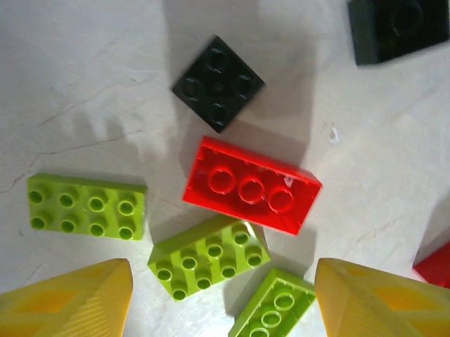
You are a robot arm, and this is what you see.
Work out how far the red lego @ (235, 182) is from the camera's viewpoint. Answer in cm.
14.3 centimeters, roughly.
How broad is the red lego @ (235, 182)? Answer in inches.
My estimate is 1.3 inches.
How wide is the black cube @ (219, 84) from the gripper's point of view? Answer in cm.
Roughly 3.0 centimeters.
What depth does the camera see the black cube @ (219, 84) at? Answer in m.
Roughly 0.123 meters from the viewpoint.
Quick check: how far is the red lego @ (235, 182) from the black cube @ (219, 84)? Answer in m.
It comes to 0.049 meters.
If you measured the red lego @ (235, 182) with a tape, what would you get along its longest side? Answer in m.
Somewhere around 0.063 meters.
